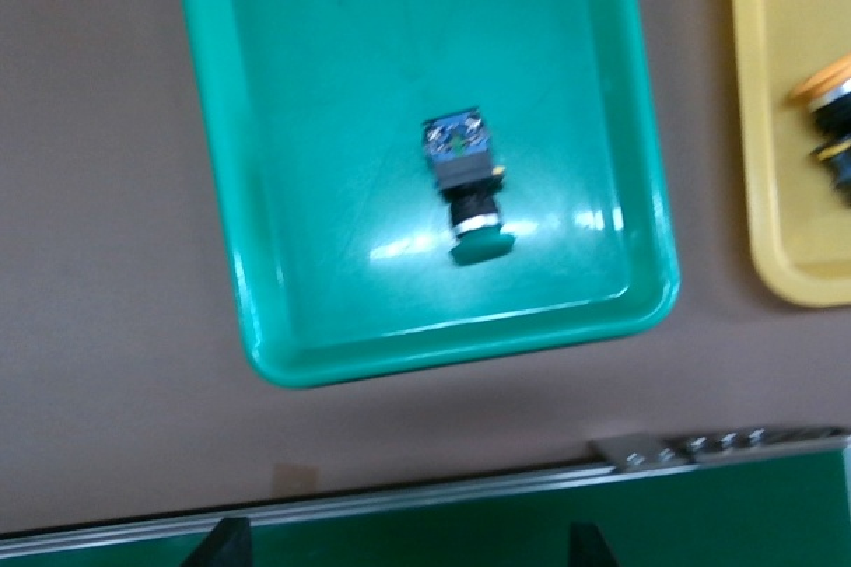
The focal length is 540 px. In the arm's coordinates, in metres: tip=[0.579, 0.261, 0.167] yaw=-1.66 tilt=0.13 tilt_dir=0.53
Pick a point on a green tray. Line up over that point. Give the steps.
Green tray: at (318, 90)
Spot straight below the gripper: (453, 432)
Offset right in the picture ≈ -0.080 m
Offset up in the picture ≈ 0.212 m
Picture right, in the arm's axes = (cos(yaw), sin(yaw)) = (cos(-1.66), sin(-1.66)) = (-0.089, -0.996)
Picture up, in the arm's axes = (-sin(yaw), cos(yaw)) = (0.996, -0.089)
Move = offset right · picture right + offset up · picture up = -0.080 · (-0.089, -0.996) + 0.212 · (0.996, -0.089) = (0.218, 0.061) m
New position = tip + move = (0.579, 0.261) + (0.218, 0.061) = (0.797, 0.322) m
Distance to move = √(0.218² + 0.061²) = 0.226 m
Lined up already (within 0.02 m)? 0.226 ≥ 0.02, so no
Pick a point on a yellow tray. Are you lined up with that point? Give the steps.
Yellow tray: at (822, 252)
Spot straight below the gripper: (453, 432)
Offset right in the picture ≈ 0.219 m
Offset up in the picture ≈ 0.106 m
Picture right, in the arm's axes = (cos(yaw), sin(yaw)) = (cos(-1.66), sin(-1.66)) = (-0.089, -0.996)
Picture up, in the arm's axes = (-sin(yaw), cos(yaw)) = (0.996, -0.089)
Move = offset right · picture right + offset up · picture up = 0.219 · (-0.089, -0.996) + 0.106 · (0.996, -0.089) = (0.086, -0.228) m
New position = tip + move = (0.579, 0.261) + (0.086, -0.228) = (0.665, 0.033) m
Distance to move = √(0.086² + (-0.228)²) = 0.244 m
Lined up (within 0.02 m)? 0.244 ≥ 0.02, so no
